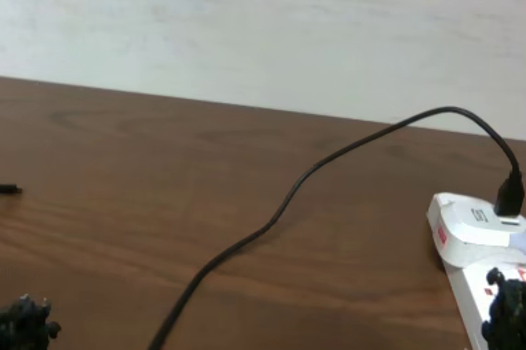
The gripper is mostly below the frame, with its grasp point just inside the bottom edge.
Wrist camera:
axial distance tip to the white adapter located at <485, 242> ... 19 cm
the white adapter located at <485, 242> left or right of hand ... Right
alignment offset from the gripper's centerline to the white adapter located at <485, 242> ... Right: 16 cm, down: 10 cm
